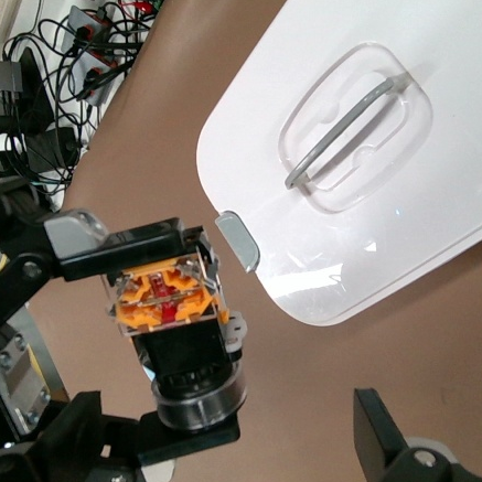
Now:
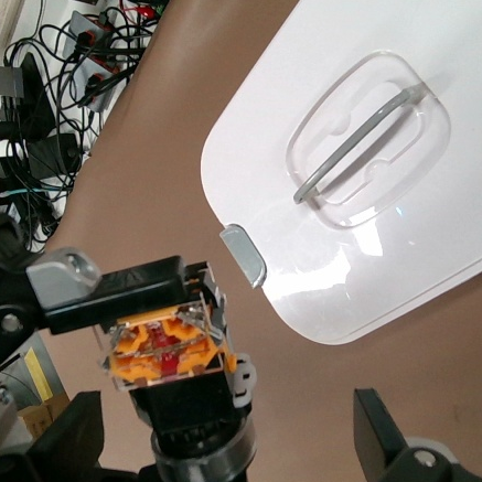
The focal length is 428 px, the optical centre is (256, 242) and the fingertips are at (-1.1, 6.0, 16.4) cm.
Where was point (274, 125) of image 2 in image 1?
[266, 114]
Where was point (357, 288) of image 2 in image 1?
[346, 270]
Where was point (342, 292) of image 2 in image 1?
[332, 274]
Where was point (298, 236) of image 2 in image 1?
[290, 221]
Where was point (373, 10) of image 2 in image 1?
[360, 3]
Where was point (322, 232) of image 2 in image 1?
[313, 216]
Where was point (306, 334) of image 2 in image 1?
[297, 316]
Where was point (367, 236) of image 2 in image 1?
[355, 220]
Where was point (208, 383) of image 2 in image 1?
[203, 329]
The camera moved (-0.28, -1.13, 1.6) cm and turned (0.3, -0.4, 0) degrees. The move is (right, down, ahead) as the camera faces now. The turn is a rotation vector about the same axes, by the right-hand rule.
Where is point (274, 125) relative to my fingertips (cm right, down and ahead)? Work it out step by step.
In image 1: (266, 114)
Lens distortion: small
Corrected for the turn = (266, 114) rotated by (-0.3, 0.4, 0) degrees = (269, 116)
Parallax in y = 116 - 125 = -9 px, too small to triangulate
Estimated depth ≈ 36.1 cm
Right of the camera = (x - centre x) * depth / focal length = (274 - 256) * 36.1 / 428 = 1.5 cm
Down from the camera = (y - centre y) * depth / focal length = (125 - 242) * 36.1 / 428 = -9.9 cm
Offset = (right, down, depth) - fingertips = (1.5, -9.9, 36.1) - (-1.1, 6.0, 16.4) = (2.6, -15.9, 19.7) cm
Would closing now pinch that exact spot? no
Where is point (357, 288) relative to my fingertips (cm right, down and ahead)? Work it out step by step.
In image 1: (346, 270)
Lens distortion: small
Corrected for the turn = (346, 270) rotated by (-0.3, 0.4, 0) degrees = (349, 272)
Parallax in y = 272 - 288 = -16 px
Pixels from centre = 272 - 242 = 30 px
Depth = (focal length * move down - pixels from centre * move ahead) / parallax = (428 * (-1.13) - 30 * 1.6) / (-16) = (-483.64 - 48) / (-16) = -531.64 / (-16) = 33.2 cm
Right of the camera = (x - centre x) * depth / focal length = (357 - 256) * 33.2 / 428 = 7.8 cm
Down from the camera = (y - centre y) * depth / focal length = (288 - 242) * 33.2 / 428 = 3.6 cm
Offset = (right, down, depth) - fingertips = (7.8, 3.6, 33.2) - (-1.1, 6.0, 16.4) = (8.9, -2.4, 16.8) cm
Would closing now pinch that exact spot? no
